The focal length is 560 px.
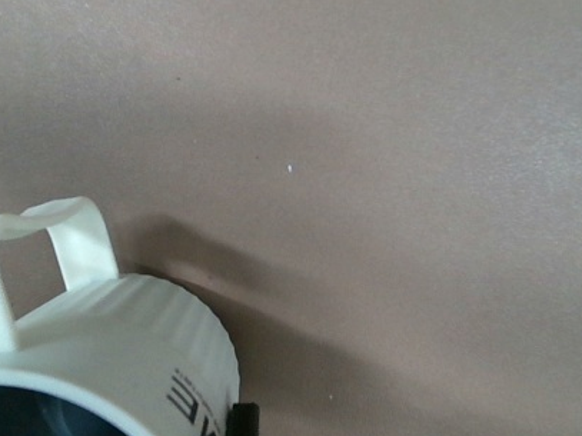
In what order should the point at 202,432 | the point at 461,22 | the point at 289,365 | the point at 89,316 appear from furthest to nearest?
the point at 289,365, the point at 461,22, the point at 89,316, the point at 202,432

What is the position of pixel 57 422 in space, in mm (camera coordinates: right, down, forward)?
(-77, 68, 178)

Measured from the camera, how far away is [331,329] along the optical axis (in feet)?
0.643

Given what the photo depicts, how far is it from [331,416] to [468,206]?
8.9 cm

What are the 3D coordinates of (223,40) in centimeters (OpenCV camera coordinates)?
(-2.3, -6.0, 18.7)

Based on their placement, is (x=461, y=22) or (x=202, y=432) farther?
(x=461, y=22)

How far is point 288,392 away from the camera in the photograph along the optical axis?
0.200 metres

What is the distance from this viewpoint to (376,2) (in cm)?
18.0

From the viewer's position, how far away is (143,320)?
150 mm

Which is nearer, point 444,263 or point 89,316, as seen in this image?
point 89,316

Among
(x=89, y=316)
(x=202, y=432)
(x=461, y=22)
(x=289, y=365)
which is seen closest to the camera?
(x=202, y=432)

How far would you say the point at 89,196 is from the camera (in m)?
0.200

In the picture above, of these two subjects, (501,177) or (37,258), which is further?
(37,258)

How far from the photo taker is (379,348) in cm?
19.5

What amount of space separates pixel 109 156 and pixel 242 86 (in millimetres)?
55

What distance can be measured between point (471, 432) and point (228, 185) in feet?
0.398

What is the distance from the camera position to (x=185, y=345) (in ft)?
0.496

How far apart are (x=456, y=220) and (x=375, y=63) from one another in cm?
5.8

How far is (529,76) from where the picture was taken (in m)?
0.178

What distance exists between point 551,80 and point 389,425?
128mm

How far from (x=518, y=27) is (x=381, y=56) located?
0.140 ft

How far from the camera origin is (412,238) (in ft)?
0.620

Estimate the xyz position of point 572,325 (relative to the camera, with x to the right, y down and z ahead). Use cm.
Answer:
(9.3, 3.6, 18.6)
